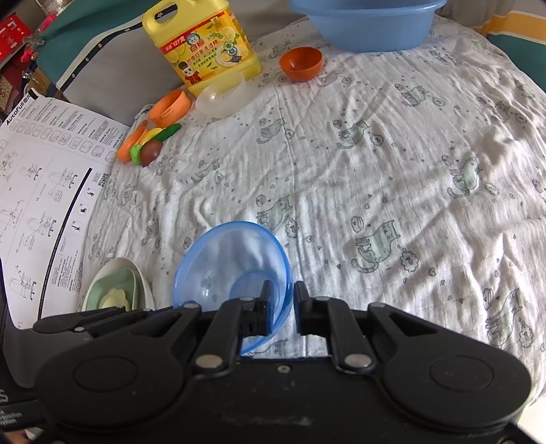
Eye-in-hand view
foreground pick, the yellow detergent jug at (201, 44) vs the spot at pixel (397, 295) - the spot at pixel (397, 295)
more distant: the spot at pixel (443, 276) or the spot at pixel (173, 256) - the spot at pixel (173, 256)
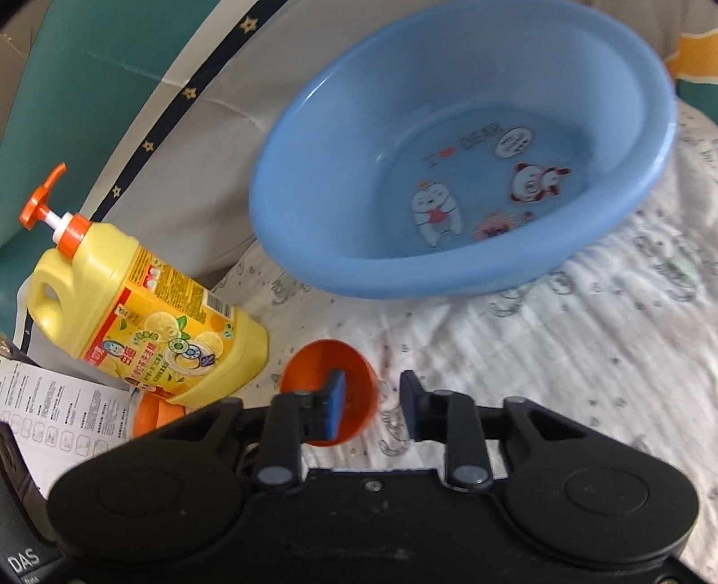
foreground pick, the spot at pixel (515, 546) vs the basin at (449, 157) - the spot at pixel (515, 546)
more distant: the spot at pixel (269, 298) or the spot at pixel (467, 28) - the spot at pixel (269, 298)
